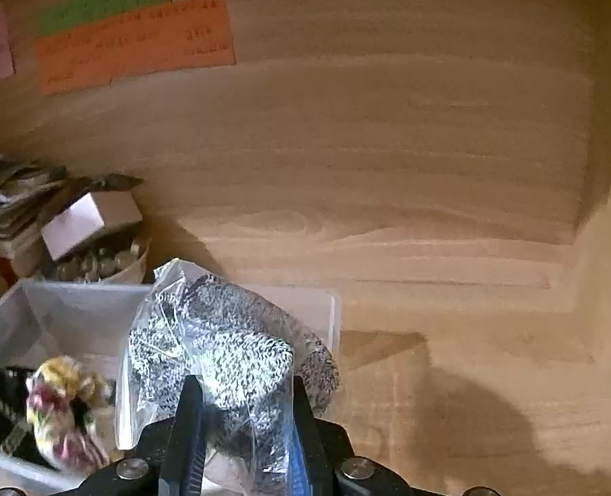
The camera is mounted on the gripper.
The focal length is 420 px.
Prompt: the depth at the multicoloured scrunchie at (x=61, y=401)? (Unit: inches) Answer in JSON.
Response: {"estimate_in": 7.7}

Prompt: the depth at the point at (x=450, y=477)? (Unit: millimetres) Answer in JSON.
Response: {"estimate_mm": 214}

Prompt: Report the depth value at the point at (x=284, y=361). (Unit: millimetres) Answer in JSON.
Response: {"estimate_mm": 107}

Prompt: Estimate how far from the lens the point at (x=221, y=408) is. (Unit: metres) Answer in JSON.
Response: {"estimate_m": 0.105}

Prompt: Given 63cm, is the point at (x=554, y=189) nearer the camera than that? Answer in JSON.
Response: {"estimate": true}

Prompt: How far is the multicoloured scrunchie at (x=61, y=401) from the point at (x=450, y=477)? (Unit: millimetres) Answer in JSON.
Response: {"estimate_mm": 237}

